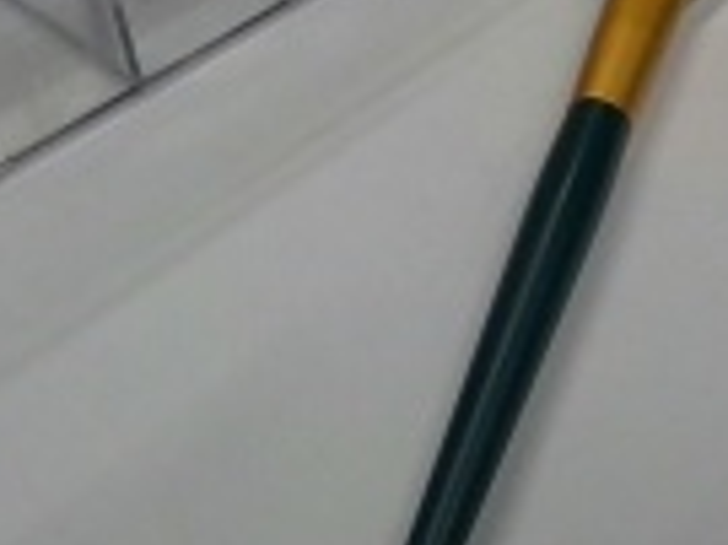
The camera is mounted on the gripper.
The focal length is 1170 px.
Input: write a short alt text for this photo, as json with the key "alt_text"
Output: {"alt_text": "a dark handle with a gold-coloured end on a pale surface, near the corner of a clear plastic item"}
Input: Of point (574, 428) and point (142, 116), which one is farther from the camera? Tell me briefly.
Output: Measured from the camera, the farther of point (142, 116) and point (574, 428) is point (142, 116).
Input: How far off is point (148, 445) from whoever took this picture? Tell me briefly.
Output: Relative to the camera, point (148, 445) sits at a depth of 18.0 cm.
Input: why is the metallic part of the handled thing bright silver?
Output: it's not silver, it's gold
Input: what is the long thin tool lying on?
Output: a plain whitish surface
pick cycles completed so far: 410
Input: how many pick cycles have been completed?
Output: 410 pick cycles
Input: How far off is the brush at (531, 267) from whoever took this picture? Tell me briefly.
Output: Along the camera's viewing axis, the brush at (531, 267) is 18.8 cm out.
